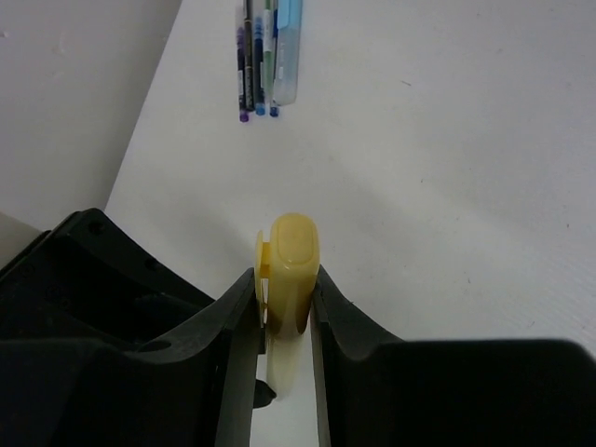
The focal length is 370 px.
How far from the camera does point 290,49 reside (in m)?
0.366

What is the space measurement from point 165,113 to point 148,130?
47 mm

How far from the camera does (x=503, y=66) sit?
0.248 meters

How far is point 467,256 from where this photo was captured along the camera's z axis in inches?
10.00

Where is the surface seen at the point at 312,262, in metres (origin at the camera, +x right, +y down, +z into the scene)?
(0.004, 0.011, 0.112)

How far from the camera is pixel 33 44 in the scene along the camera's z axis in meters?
0.477

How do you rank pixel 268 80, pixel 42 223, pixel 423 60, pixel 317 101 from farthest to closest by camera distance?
1. pixel 42 223
2. pixel 268 80
3. pixel 317 101
4. pixel 423 60

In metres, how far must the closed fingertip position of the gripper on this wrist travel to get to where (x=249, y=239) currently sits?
0.246

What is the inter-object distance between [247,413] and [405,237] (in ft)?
0.680

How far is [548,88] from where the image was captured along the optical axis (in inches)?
9.08

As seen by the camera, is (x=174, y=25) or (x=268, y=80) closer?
(x=268, y=80)

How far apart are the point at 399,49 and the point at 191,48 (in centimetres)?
31.0

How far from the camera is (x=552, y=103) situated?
0.750 feet

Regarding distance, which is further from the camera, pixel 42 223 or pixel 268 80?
pixel 42 223

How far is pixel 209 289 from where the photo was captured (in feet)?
1.397

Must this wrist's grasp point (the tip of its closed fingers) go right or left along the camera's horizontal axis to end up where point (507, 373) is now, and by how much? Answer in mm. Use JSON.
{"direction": "right", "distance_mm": 23}

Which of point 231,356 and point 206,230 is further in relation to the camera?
point 206,230

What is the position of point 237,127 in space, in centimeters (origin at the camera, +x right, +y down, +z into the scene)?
(-7.1, -11.2, 41.8)

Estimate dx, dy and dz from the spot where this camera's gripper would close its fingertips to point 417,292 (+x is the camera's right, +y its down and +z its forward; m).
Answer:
(0.093, 0.031, 0.125)

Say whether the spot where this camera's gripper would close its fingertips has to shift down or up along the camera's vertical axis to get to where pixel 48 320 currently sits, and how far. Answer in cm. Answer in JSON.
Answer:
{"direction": "down", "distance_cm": 2.0}

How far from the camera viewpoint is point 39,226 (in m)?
0.600

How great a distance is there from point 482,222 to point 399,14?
0.602 feet

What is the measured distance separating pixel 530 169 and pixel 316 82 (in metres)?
0.202

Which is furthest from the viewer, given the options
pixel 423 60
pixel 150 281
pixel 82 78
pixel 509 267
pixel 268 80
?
pixel 82 78

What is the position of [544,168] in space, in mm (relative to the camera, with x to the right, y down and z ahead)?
(154, -36, 229)

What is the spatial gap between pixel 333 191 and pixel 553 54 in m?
0.181

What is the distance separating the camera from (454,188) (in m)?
0.263
